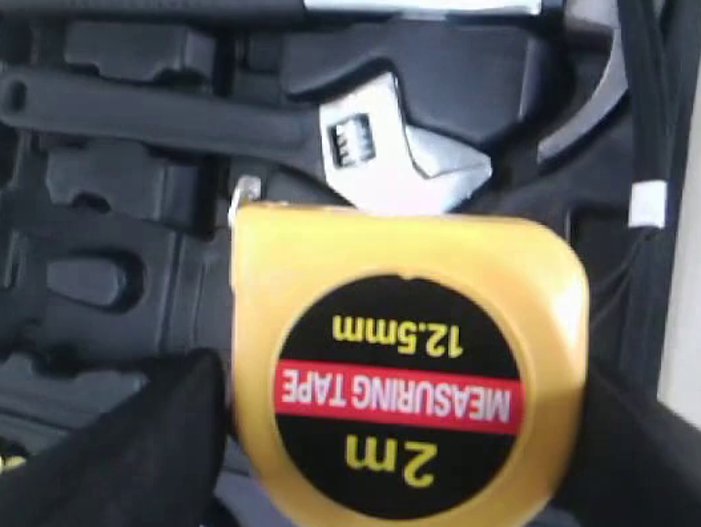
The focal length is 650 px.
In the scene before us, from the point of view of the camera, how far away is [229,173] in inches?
9.72

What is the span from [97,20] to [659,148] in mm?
198

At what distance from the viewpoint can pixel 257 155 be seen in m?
0.230

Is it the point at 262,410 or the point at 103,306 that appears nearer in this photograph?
the point at 262,410

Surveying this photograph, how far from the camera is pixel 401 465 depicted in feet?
0.356

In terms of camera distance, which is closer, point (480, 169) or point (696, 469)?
point (696, 469)

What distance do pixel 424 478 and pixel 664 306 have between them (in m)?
0.104

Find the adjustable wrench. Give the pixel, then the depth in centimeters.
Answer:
(377, 144), 21.9 centimeters

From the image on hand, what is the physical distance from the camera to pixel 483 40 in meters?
0.206

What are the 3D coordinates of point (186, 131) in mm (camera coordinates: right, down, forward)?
(-57, -46, 228)

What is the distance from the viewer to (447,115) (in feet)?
0.695

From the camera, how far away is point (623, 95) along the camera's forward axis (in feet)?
0.621

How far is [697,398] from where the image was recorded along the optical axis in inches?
7.80

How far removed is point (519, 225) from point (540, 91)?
114 millimetres

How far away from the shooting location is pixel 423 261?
0.104 meters

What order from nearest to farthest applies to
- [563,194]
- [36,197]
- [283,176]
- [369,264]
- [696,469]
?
[696,469]
[369,264]
[563,194]
[283,176]
[36,197]

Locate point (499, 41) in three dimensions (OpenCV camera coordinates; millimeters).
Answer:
(47, -70, 204)

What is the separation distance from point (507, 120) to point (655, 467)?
0.142 m
